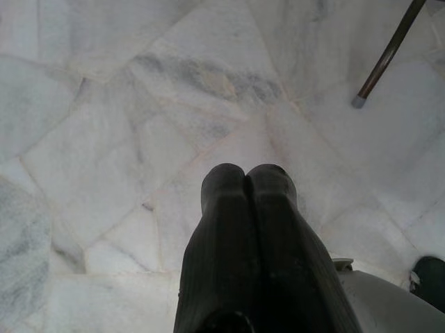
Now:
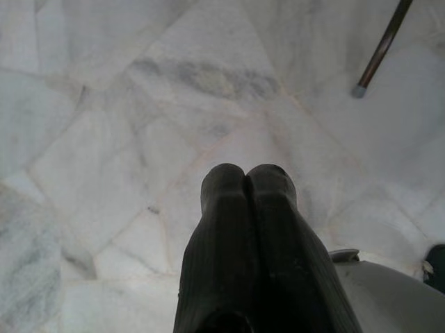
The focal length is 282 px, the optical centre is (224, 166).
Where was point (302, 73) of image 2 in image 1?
[304, 79]
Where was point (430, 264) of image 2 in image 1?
[417, 275]
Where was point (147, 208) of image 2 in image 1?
[141, 204]
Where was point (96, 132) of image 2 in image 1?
[94, 125]
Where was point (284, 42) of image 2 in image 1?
[287, 48]
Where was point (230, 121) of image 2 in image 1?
[230, 123]
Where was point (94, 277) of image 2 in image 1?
[84, 271]
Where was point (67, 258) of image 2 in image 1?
[57, 250]
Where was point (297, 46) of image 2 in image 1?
[301, 52]
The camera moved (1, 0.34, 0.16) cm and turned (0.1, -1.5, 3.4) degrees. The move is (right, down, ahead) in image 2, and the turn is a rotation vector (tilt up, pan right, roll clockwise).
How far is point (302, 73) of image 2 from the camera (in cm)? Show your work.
Same point in image 1: (304, 79)
Lens distortion: small
Corrected for the turn = (304, 79) rotated by (-0.1, 1.5, -3.4) degrees = (307, 74)
Disparity in x = 307 - 302 = 5 px, too small to triangulate
Depth by eye ≈ 64.0 cm
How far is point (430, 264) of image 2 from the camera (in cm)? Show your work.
Same point in image 1: (417, 275)
Lens distortion: small
Corrected for the turn = (417, 275) rotated by (-0.1, 1.5, -3.4) degrees = (434, 266)
Disparity in x = 434 - 430 = 4 px, too small to triangulate
Depth by eye ≈ 56.6 cm
